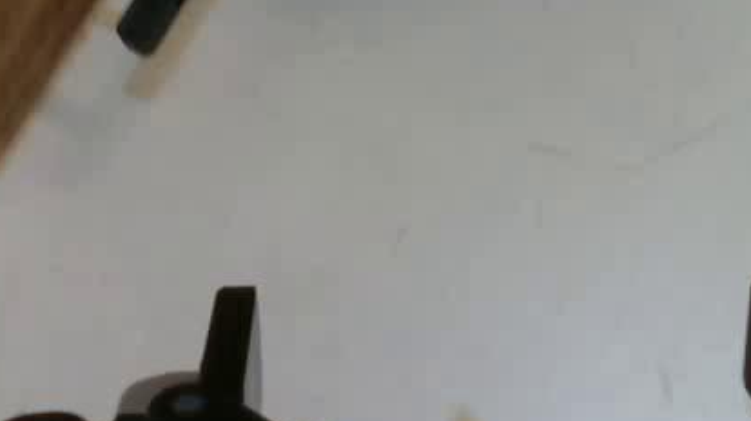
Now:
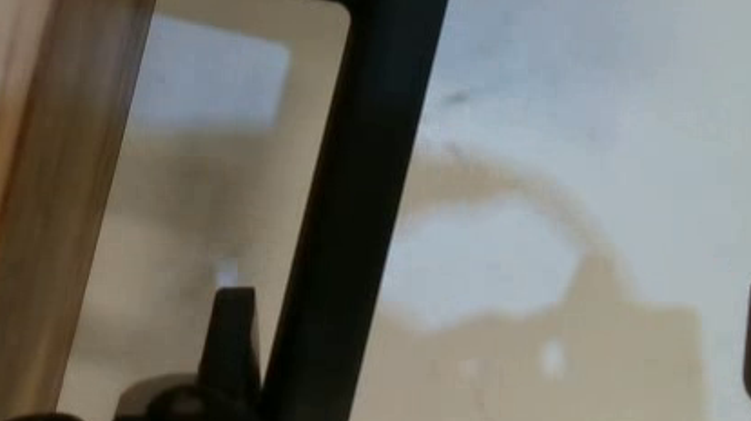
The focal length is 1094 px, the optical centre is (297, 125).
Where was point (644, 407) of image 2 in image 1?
out of view
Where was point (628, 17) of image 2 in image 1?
out of view
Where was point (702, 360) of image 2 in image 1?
out of view
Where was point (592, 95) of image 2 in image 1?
out of view
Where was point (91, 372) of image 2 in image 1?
[614, 164]
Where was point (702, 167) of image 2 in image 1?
out of view
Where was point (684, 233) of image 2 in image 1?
out of view
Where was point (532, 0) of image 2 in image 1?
out of view
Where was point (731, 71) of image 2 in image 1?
out of view
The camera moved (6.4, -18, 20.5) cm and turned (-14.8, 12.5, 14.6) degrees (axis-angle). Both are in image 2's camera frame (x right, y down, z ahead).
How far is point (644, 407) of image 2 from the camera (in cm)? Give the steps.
In image 1: out of view, so can't triangulate
Depth by eye ≈ 26.1 cm
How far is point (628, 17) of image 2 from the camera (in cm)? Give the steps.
In image 1: out of view, so can't triangulate
Depth by eye ≈ 26.3 cm
